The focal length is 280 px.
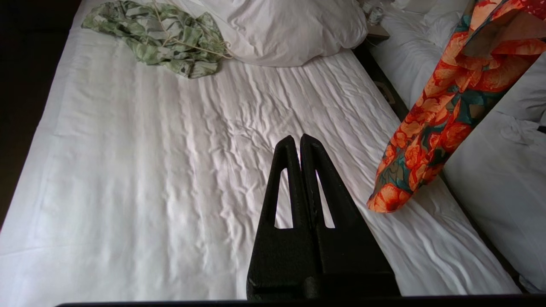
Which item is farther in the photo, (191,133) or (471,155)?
(471,155)

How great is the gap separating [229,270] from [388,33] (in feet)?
5.977

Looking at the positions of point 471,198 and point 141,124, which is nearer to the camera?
point 141,124

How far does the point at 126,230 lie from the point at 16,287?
0.588ft

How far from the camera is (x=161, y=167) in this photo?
683 mm

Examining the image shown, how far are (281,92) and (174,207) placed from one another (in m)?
0.573

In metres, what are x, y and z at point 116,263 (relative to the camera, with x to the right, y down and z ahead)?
(-0.300, 0.205, 0.522)

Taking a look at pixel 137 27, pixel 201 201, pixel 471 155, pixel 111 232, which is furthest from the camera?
pixel 471 155

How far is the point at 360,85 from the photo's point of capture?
3.780ft

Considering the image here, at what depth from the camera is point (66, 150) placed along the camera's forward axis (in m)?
0.641

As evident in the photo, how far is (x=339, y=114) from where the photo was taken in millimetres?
997

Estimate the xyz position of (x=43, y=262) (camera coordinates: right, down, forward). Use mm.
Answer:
(-413, 192, 491)

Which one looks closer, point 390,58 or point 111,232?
point 111,232

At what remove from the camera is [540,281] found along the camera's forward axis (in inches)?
41.63

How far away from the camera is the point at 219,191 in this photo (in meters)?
0.686

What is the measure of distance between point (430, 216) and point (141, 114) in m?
0.871

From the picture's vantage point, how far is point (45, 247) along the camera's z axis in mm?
506

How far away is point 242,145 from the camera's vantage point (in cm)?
79.9

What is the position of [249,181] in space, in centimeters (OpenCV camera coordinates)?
(-6.1, 6.5, 72.7)

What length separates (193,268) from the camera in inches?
21.83

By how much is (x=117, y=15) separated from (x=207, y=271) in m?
0.911

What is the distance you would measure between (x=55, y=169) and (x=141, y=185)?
0.183 meters

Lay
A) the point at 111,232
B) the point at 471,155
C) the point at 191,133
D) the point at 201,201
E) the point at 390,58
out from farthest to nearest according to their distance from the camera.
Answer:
the point at 390,58 → the point at 471,155 → the point at 191,133 → the point at 201,201 → the point at 111,232
